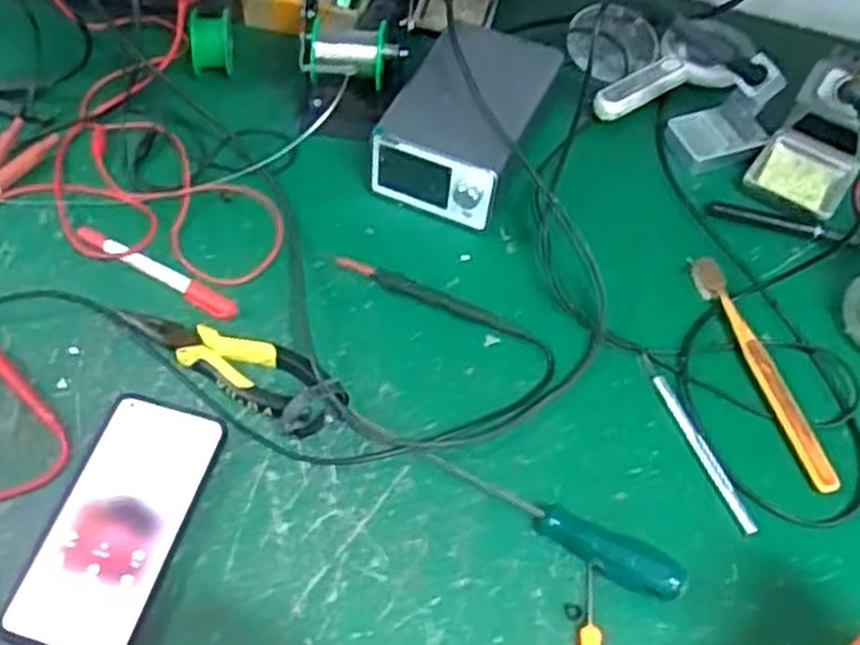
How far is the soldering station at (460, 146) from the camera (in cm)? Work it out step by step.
Edges: (499, 31), (415, 208)
Real span across the view ~ 15.2 cm
Apparent span = sqrt((499 - 415)**2 + (208 - 31)**2) = 196 px
Focal length ~ 870 px
Depth = focal length * real span / apparent span = 870 * 15.2 / 196 = 67.5 cm
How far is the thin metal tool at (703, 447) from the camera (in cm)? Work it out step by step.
Edges: (640, 355), (754, 534)
Real span across the view ~ 13.8 cm
Apparent span = sqrt((754 - 640)**2 + (534 - 355)**2) = 212 px
Depth = focal length * real span / apparent span = 870 * 13.8 / 212 = 56.6 cm
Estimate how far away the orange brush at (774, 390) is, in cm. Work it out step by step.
Edges: (696, 259), (833, 494)
Real span across the view ~ 18.5 cm
Apparent span = sqrt((833 - 696)**2 + (494 - 259)**2) = 272 px
Depth = focal length * real span / apparent span = 870 * 18.5 / 272 = 59.2 cm
